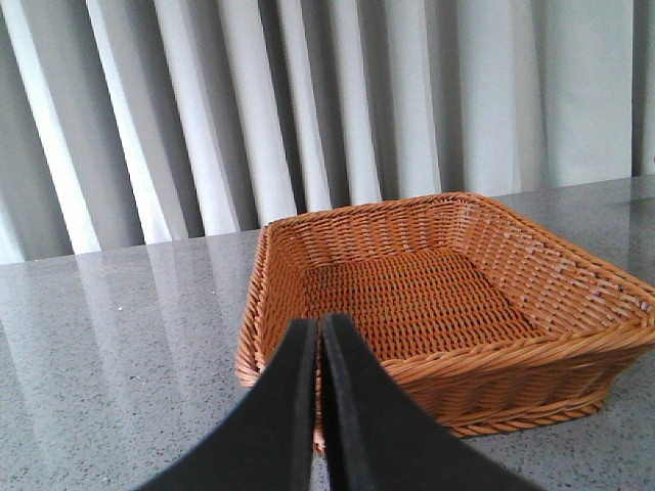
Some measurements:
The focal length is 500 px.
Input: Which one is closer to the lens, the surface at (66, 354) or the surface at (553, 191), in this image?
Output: surface at (66, 354)
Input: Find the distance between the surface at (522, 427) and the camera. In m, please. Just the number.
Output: 0.282
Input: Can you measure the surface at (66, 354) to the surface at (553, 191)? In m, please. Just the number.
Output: 0.673
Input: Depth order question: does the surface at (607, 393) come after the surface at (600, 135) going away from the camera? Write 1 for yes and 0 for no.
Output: 0
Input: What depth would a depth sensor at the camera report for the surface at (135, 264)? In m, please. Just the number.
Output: 0.679
